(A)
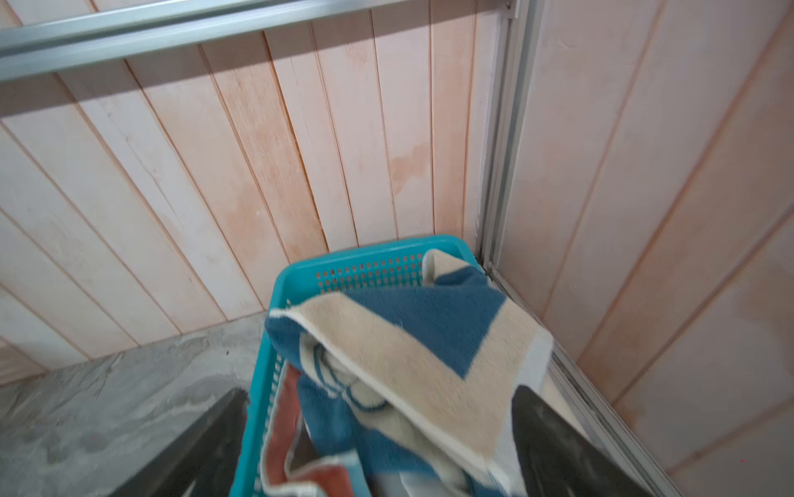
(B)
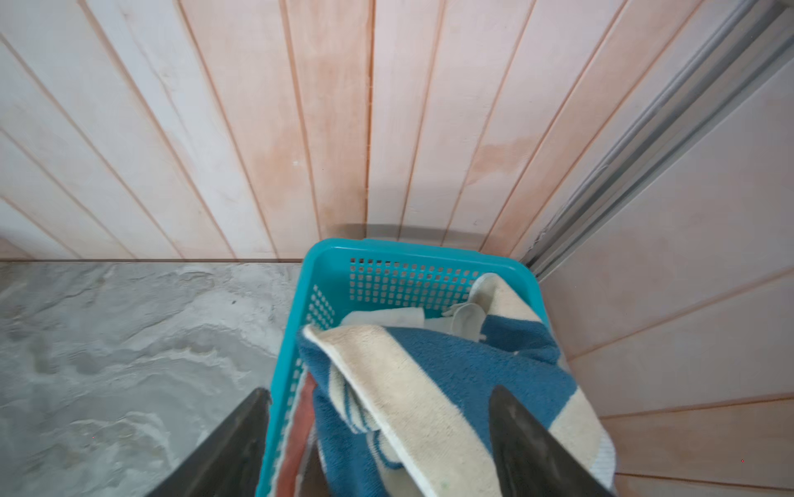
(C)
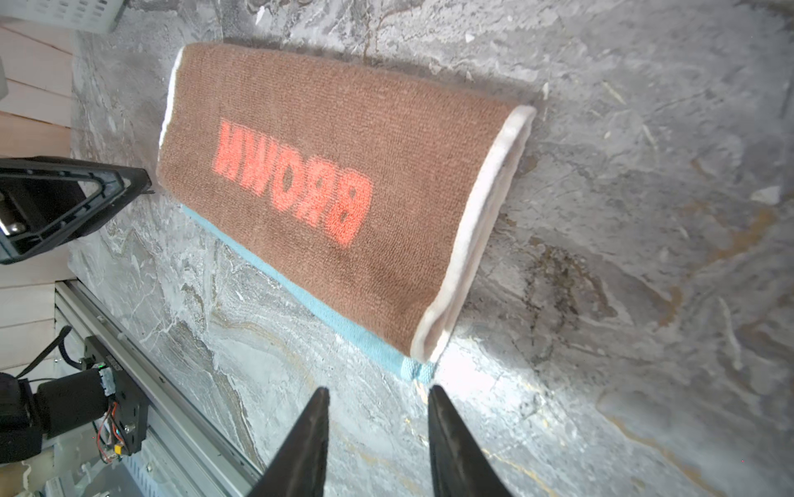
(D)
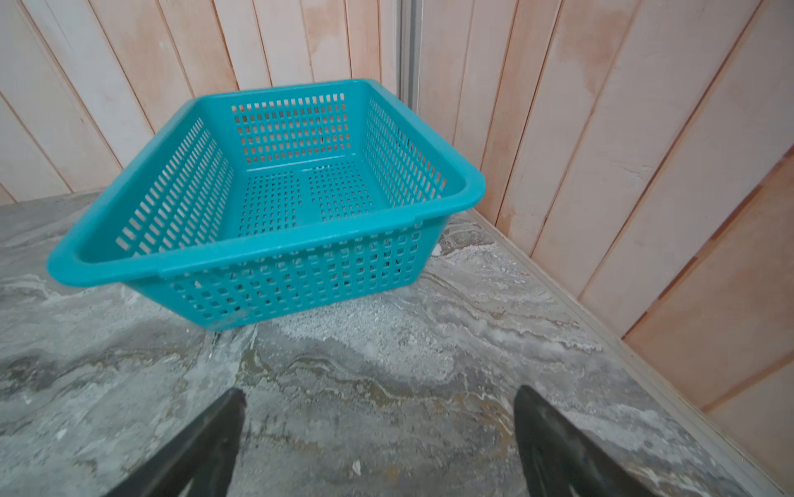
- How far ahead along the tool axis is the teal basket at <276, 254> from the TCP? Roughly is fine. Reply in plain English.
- The teal basket at <276, 254> is 7cm ahead.
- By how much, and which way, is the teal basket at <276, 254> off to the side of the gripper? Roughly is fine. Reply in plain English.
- Around 5cm left.
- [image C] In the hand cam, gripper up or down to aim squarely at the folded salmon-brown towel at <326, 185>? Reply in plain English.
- Direction: up.
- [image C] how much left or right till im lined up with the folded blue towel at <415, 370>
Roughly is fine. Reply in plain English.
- Maybe 2cm right.
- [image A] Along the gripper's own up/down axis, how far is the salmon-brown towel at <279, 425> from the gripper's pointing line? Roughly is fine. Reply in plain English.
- Roughly 17cm down.
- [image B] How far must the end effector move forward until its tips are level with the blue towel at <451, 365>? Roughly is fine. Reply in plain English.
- 9cm forward.
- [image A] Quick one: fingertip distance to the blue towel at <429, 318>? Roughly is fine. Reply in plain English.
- I estimate 18cm.
